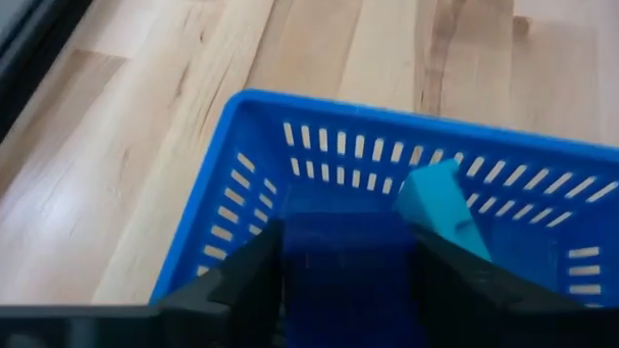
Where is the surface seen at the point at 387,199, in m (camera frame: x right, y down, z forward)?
(0.036, 0.012, 0.152)

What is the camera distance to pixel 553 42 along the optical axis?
0.594 feet

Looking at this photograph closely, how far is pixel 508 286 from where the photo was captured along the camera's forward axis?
0.210 ft

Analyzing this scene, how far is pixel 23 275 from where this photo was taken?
0.539 ft

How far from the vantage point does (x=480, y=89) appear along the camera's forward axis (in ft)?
0.574

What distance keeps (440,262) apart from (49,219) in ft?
0.634

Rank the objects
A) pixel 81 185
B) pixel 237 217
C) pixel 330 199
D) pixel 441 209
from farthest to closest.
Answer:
1. pixel 81 185
2. pixel 330 199
3. pixel 237 217
4. pixel 441 209

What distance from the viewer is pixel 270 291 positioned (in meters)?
0.083

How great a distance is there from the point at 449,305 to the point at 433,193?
0.037m

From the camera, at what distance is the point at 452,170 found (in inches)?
4.15

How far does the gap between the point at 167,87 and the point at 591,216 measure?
215mm

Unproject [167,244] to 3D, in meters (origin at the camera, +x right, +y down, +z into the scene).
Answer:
(-0.070, 0.035, 0.162)

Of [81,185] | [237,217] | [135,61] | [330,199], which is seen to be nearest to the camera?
[237,217]

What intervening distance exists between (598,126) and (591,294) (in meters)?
0.089

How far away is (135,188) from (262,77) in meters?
0.093

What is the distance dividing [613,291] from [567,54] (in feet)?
0.427

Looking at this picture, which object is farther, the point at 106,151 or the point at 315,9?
the point at 315,9

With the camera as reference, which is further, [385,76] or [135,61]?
[135,61]

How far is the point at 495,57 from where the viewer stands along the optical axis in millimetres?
182

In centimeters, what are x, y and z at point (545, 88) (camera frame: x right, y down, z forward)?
(12.5, -4.5, 17.1)

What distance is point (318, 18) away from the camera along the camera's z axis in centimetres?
20.5

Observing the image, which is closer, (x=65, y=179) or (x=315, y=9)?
(x=65, y=179)

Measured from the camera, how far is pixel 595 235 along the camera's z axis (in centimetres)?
11.8
